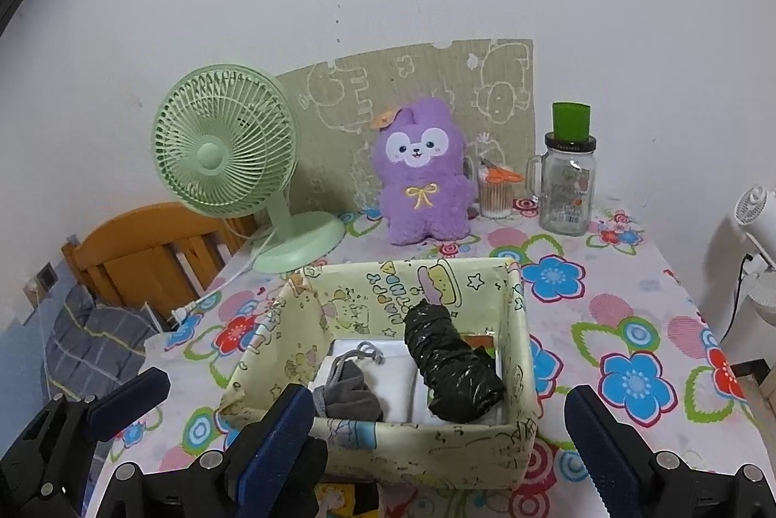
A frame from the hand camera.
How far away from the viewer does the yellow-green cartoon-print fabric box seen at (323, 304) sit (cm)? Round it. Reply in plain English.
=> The photo places the yellow-green cartoon-print fabric box seen at (323, 304) at a depth of 31 cm.
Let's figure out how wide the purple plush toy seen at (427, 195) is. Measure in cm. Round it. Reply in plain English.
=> The purple plush toy seen at (427, 195) has a width of 12 cm.
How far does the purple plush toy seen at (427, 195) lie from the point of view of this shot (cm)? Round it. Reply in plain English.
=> Along the camera's viewing axis, the purple plush toy seen at (427, 195) is 45 cm out.
